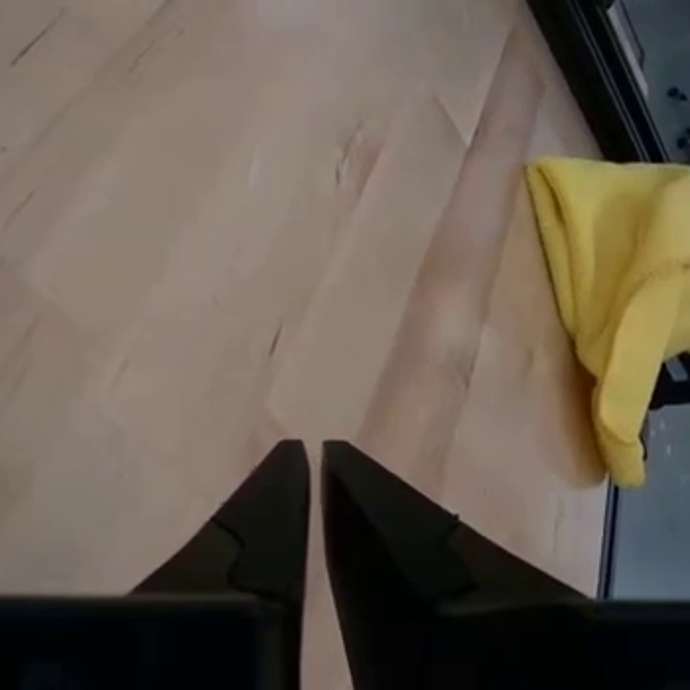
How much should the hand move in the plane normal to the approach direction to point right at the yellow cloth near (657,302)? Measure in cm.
19.4 centimeters to the right, 2.8 centimeters down
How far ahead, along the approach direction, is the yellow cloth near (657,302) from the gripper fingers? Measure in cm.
22.3 centimeters
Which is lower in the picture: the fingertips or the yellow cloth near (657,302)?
the fingertips
